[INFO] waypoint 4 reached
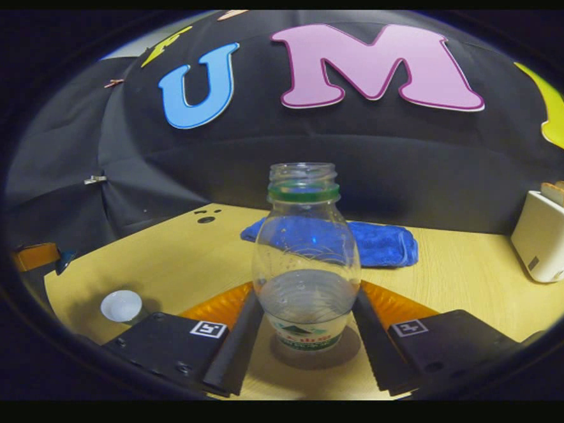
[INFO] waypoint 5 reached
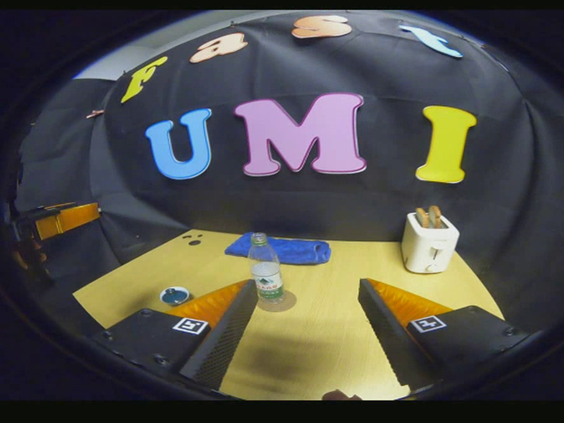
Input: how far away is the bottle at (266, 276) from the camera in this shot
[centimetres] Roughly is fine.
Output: 39 cm
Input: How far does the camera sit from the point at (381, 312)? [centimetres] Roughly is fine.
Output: 9 cm
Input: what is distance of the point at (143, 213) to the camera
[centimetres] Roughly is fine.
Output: 82 cm
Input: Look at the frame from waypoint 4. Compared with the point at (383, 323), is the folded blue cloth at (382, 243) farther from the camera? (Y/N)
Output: Y
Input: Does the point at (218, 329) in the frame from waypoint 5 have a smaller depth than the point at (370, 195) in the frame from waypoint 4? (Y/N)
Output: Y
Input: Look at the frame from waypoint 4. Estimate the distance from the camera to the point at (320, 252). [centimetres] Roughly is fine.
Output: 10 cm
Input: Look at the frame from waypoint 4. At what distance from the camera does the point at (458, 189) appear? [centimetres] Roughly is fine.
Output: 33 cm
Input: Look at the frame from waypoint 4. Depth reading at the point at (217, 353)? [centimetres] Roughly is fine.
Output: 6 cm
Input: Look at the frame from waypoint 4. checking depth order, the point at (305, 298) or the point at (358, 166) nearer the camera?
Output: the point at (305, 298)
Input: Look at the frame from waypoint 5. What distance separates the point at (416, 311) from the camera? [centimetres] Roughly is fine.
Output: 8 cm
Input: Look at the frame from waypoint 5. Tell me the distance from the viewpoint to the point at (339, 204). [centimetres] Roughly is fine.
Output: 64 cm
